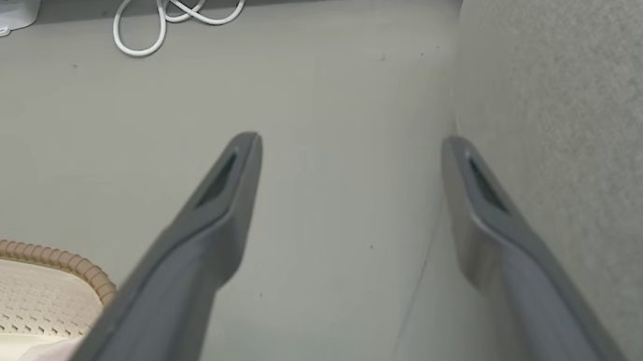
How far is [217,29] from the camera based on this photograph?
0.657 m

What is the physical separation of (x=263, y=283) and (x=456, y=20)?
0.444 m

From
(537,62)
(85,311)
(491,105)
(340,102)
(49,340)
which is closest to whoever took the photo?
(537,62)

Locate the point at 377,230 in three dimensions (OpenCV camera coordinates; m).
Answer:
(0.056, 0.050, 0.460)

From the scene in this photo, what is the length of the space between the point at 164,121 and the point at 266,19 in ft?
0.721

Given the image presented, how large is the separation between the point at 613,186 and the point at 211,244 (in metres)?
0.134

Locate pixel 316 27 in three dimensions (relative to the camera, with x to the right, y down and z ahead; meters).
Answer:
(-0.008, -0.220, 0.638)

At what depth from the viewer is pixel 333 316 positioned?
421 millimetres

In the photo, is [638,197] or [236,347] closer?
[638,197]

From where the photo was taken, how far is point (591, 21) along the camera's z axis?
0.535 ft

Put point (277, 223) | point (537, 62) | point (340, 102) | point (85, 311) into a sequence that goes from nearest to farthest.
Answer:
point (537, 62) → point (85, 311) → point (277, 223) → point (340, 102)

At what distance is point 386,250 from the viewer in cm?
44.9

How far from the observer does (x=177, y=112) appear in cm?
57.2

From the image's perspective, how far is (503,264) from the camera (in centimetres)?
6.9

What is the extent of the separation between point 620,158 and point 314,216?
35.1 centimetres

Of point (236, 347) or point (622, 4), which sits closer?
point (622, 4)

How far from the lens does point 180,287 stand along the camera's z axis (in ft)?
0.242

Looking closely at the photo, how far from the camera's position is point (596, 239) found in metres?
0.155

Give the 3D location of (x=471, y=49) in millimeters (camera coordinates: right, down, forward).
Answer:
(106, -92, 308)

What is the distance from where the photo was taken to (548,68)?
0.619ft

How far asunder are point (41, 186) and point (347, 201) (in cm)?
34.5

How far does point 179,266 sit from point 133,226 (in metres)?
0.450

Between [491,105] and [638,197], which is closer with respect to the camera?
[638,197]
